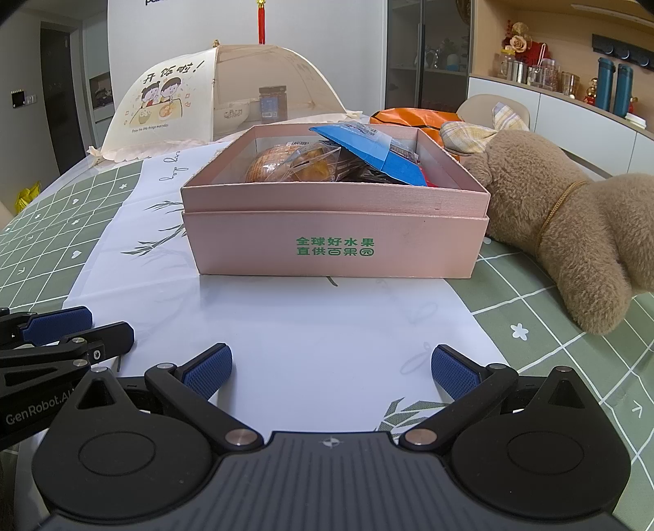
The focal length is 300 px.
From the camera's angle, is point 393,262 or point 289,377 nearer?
point 289,377

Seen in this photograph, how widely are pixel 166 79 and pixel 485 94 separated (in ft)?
3.600

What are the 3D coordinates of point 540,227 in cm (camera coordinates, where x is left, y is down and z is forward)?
(-15.7, -3.6, 18.8)

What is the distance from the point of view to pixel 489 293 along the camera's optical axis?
0.634 feet

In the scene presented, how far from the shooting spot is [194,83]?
496 mm

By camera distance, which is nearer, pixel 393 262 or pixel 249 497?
pixel 249 497

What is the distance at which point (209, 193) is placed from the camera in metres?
0.169

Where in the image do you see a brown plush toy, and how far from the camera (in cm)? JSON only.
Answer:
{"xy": [572, 228], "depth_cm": 15.8}

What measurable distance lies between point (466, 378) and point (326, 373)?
73 millimetres

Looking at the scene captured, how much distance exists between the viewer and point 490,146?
0.710 ft

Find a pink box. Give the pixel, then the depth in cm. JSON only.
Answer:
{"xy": [335, 245], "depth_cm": 18.9}

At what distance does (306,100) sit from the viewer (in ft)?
2.213

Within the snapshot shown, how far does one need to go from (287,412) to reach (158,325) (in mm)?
102

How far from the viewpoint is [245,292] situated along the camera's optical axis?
7.64 inches

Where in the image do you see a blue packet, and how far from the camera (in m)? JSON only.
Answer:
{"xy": [376, 153], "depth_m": 0.196}

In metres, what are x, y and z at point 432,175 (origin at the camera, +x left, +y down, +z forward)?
(-0.099, -0.099, 0.277)

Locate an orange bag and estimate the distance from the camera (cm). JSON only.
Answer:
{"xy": [413, 116], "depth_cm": 37.0}

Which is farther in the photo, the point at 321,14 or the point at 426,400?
the point at 321,14

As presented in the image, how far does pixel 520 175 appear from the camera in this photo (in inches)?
7.39

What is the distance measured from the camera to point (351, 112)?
73.0 cm

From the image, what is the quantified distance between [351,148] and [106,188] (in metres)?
0.414

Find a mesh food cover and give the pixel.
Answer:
(212, 102)
